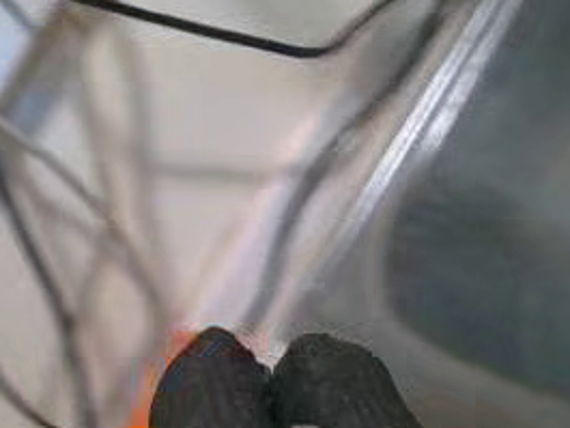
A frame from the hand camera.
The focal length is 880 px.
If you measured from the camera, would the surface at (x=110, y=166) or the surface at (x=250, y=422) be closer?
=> The surface at (x=250, y=422).
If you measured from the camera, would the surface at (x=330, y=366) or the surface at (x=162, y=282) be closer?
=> The surface at (x=330, y=366).
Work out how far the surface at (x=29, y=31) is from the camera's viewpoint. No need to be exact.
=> 51 centimeters.
